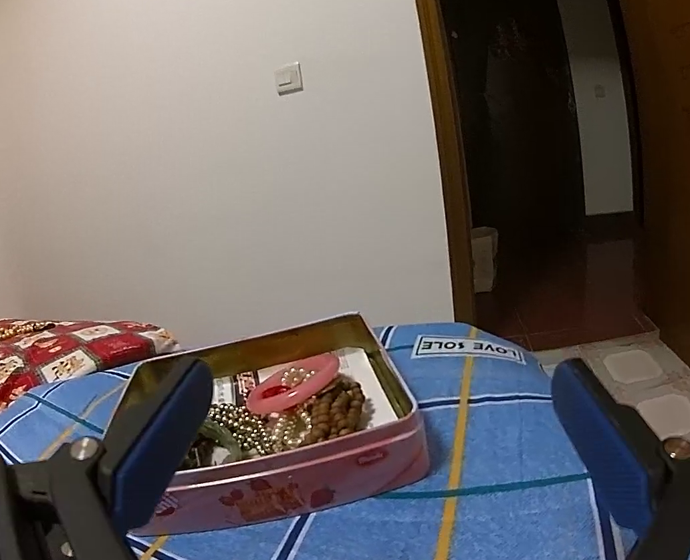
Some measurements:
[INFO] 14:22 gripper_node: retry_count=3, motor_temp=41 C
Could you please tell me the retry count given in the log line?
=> The retry count in the log line is 3.
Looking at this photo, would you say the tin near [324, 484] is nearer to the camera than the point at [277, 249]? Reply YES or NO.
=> YES.
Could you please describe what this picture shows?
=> An open pink tin holding beaded jewellery and a pink bangle sits on a blue checked cloth between two gripper jaws, with a white wall and an open doorway behind it.
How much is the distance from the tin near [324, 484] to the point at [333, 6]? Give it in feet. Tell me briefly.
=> About 4.3 feet.
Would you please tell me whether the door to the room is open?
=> Yes, the door is open.
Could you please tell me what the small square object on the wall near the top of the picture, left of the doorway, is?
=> It is a white light switch.
